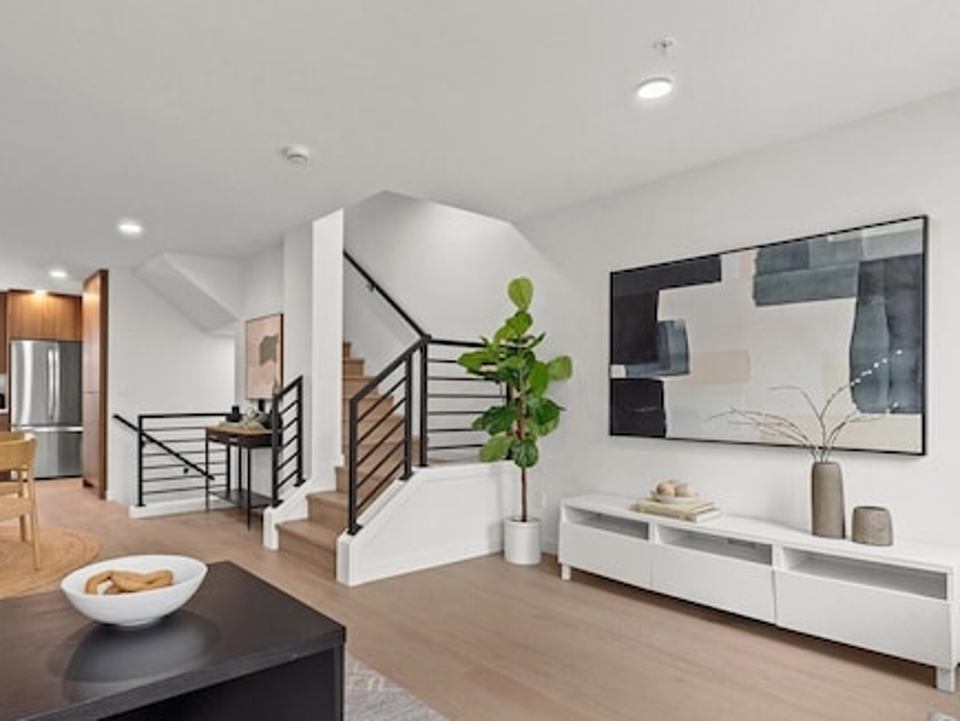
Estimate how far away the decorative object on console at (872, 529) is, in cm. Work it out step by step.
Edges: (850, 526), (893, 526)
Real size ≈ 18.4 cm
Size in pixels = 893 − 850 = 43 px
Focal length ≈ 620 px
Depth = focal length × real size ÷ size in pixels = 620 × 18.4 ÷ 43 = 265.3 cm
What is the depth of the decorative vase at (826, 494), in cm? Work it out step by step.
Edges: (827, 460), (829, 539)
Real size ≈ 36.3 cm
Size in pixels = √((829 − 827)² + (539 − 460)²) = 79 px
Depth = focal length × real size ÷ size in pixels = 620 × 36.3 ÷ 79 = 284.9 cm
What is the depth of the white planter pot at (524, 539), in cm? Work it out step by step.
Edges: (519, 517), (519, 565)
Real size ≈ 32.6 cm
Size in pixels = 565 − 517 = 48 px
Depth = focal length × real size ÷ size in pixels = 620 × 32.6 ÷ 48 = 421.1 cm
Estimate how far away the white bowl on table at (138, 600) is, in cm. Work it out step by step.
Edges: (61, 592), (207, 571)
Real size ≈ 38.4 cm
Size in pixels = √((207 − 61)² + (592 − 571)²) = 148 px
Depth = focal length × real size ÷ size in pixels = 620 × 38.4 ÷ 148 = 160.9 cm
